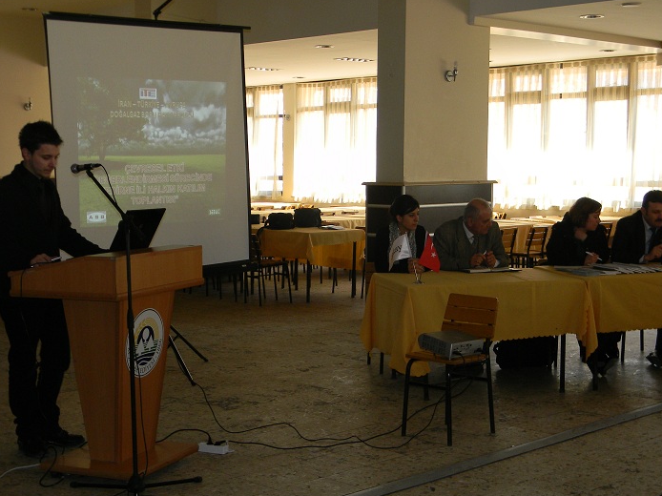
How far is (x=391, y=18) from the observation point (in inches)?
366

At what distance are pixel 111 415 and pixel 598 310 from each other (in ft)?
10.9

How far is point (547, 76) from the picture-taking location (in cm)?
1447

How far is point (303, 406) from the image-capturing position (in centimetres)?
537

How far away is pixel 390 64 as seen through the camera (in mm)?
9372

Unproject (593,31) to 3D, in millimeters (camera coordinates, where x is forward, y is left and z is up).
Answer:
(10978, -3372, 2784)

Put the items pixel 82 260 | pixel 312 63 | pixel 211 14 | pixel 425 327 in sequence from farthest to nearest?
pixel 312 63 → pixel 211 14 → pixel 425 327 → pixel 82 260

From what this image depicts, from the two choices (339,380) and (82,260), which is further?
(339,380)

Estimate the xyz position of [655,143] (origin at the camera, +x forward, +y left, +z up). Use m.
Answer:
(13.38, -5.09, 1.64)

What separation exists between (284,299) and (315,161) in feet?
27.8

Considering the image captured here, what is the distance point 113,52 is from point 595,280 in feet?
12.0

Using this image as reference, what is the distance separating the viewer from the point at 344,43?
11988mm

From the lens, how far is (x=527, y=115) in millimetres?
14801

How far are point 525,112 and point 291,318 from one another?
7829 mm

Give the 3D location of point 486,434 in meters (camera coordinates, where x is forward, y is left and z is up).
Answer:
(4.81, -0.87, -1.05)

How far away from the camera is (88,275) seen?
3.70 m

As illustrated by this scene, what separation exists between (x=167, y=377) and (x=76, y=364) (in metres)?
2.28

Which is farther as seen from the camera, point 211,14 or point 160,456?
point 211,14

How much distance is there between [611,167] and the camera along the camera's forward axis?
1384 cm

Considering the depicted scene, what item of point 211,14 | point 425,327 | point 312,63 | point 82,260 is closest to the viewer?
point 82,260

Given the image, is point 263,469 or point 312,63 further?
point 312,63

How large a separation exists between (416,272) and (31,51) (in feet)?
35.9

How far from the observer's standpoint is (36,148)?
4.17m
